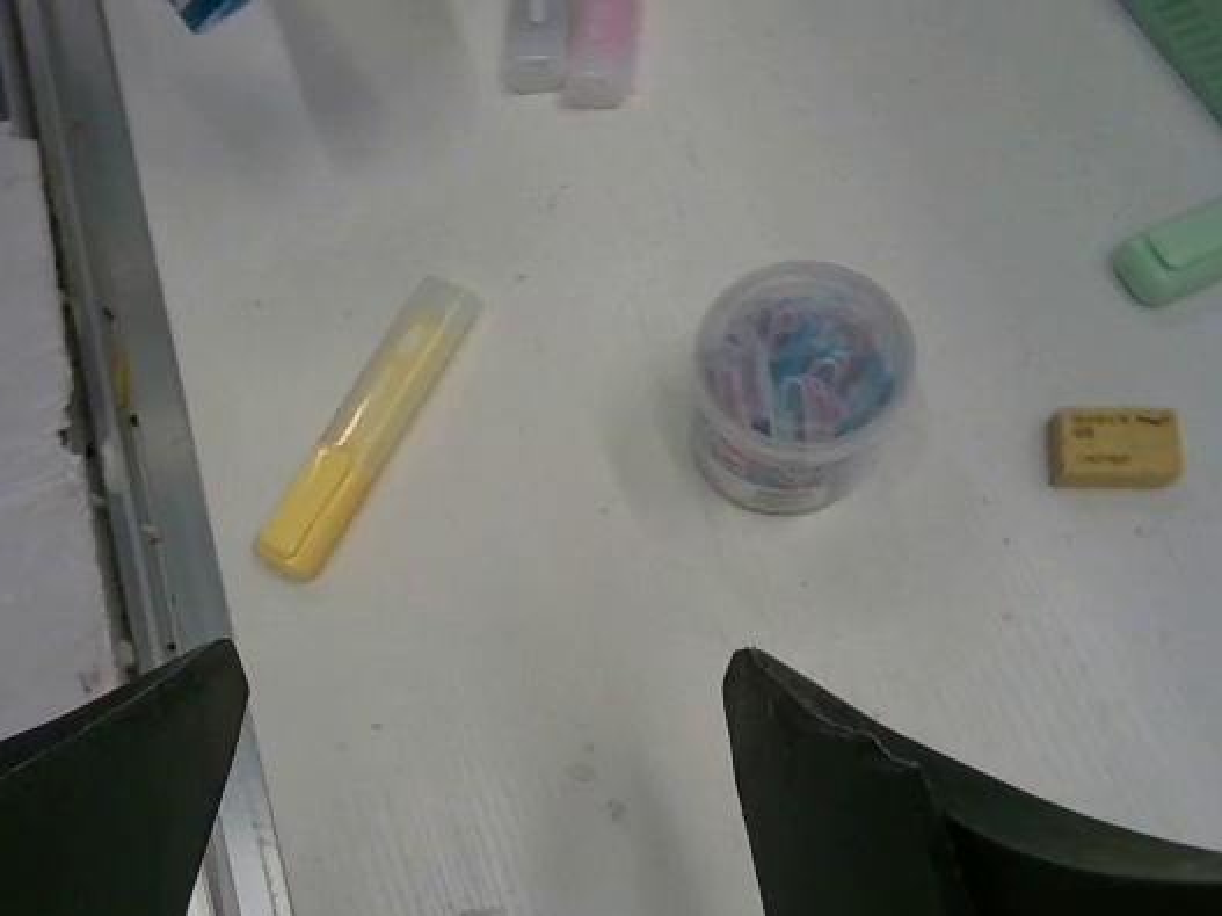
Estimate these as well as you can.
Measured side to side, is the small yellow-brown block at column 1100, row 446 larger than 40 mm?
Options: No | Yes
No
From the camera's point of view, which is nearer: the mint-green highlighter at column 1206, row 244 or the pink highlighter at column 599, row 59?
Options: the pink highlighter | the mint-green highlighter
the mint-green highlighter
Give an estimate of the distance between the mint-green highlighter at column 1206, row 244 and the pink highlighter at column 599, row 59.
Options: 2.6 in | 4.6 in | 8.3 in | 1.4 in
8.3 in
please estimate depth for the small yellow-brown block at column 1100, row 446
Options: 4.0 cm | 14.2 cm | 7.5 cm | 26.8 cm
26.8 cm
